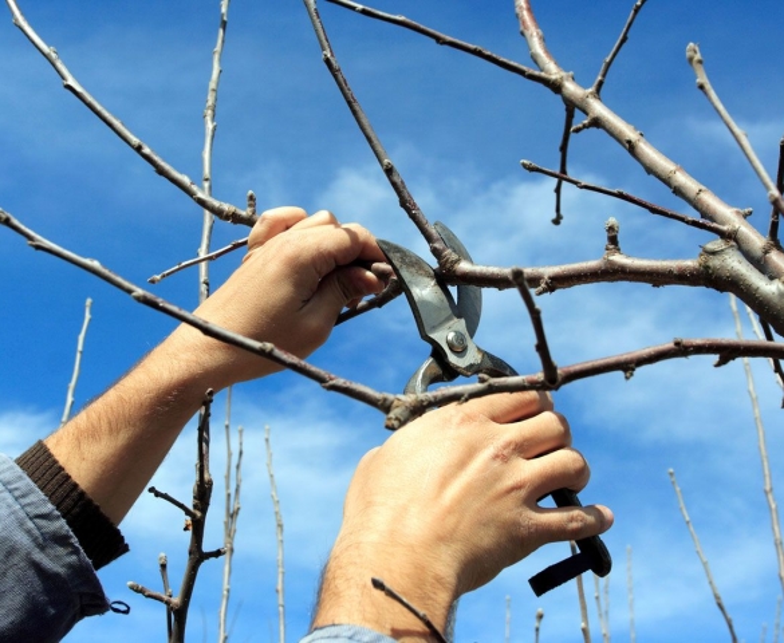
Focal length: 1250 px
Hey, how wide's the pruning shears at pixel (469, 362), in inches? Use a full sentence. The estimated width of the pruning shears at pixel (469, 362) is 2.1 inches.
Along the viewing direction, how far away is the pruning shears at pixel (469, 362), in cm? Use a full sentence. From the viewpoint of this photo, the pruning shears at pixel (469, 362) is 66.4 centimeters away.
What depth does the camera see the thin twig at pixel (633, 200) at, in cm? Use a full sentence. The range from the camera to the thin twig at pixel (633, 200) is 64.3 centimeters.
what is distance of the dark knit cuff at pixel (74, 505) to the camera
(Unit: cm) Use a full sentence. From the viewpoint of this photo, the dark knit cuff at pixel (74, 505) is 71.0 centimeters away.
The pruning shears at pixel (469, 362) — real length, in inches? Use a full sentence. The physical length of the pruning shears at pixel (469, 362) comes to roughly 8.1 inches.
